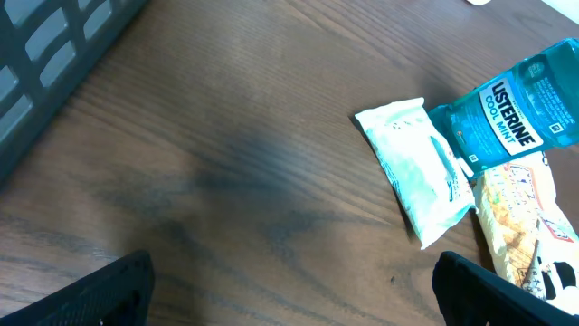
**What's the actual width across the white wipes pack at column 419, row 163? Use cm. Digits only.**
5.6

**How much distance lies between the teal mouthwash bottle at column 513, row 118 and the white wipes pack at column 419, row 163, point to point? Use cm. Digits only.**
7.7

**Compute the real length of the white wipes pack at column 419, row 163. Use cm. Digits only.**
11.5

